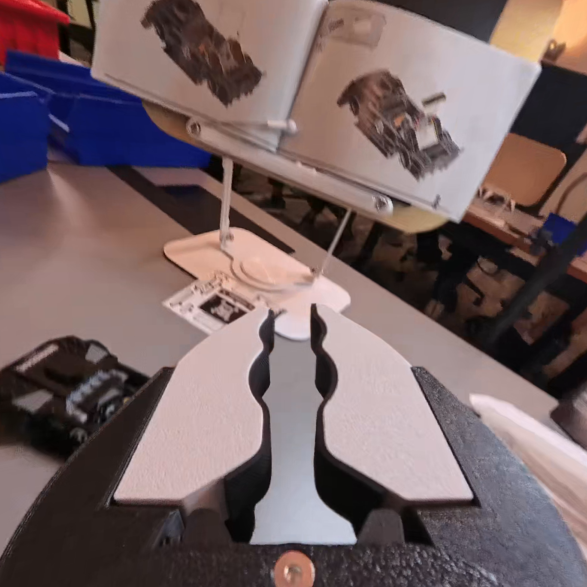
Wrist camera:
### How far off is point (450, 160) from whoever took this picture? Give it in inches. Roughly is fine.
12 in.

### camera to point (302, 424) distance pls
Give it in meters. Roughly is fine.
0.29 m.

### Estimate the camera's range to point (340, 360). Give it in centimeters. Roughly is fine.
10 cm.

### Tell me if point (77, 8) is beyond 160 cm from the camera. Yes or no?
Yes.

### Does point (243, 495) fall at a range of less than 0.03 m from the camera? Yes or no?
No.

